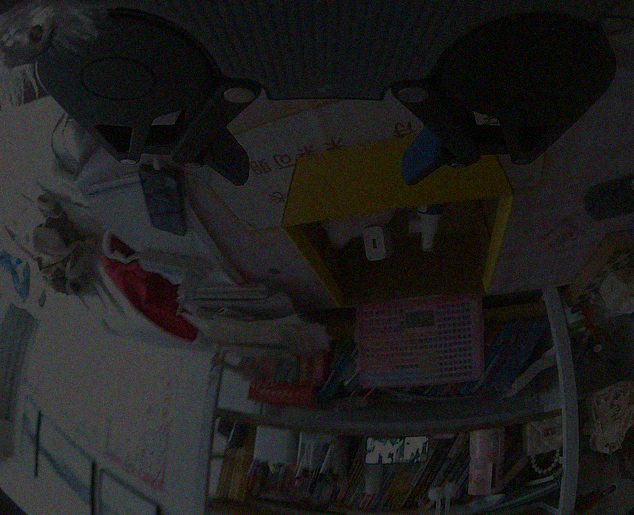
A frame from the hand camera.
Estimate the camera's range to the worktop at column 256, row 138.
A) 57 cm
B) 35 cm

B

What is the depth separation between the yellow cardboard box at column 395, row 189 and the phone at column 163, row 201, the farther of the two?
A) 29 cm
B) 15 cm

B

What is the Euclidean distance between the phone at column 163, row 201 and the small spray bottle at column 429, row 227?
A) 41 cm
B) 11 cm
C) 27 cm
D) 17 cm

A

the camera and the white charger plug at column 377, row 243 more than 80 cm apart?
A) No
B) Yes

A

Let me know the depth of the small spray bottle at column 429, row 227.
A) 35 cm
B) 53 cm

A

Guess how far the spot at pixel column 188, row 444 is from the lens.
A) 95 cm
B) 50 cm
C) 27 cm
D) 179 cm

A

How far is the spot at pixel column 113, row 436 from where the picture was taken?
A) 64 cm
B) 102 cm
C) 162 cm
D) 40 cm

B

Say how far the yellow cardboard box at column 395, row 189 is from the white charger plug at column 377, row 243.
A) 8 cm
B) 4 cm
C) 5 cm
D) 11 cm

D

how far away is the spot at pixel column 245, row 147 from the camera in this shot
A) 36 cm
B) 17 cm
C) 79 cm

A

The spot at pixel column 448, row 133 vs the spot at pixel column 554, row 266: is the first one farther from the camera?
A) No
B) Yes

A

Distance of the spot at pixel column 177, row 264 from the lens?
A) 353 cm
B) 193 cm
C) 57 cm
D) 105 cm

C

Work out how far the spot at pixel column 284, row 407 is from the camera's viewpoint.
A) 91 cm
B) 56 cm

A

